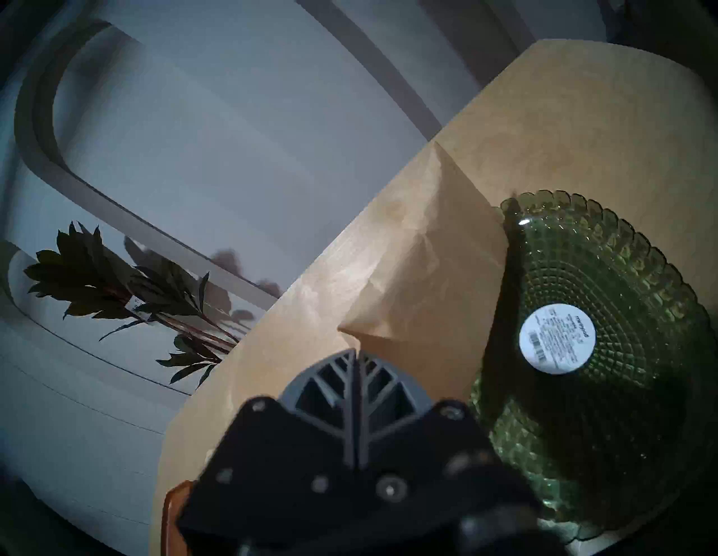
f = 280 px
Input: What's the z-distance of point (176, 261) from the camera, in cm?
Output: Point (176, 261) sits about 134.8 cm away.
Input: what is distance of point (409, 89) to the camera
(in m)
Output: Roughly 1.286 m.
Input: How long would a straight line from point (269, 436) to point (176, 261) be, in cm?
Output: Best guess: 158.0 cm.
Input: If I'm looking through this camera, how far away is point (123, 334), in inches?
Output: Roughly 65.5 in from the viewpoint.
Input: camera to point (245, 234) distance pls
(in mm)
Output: It's about 1526 mm away.
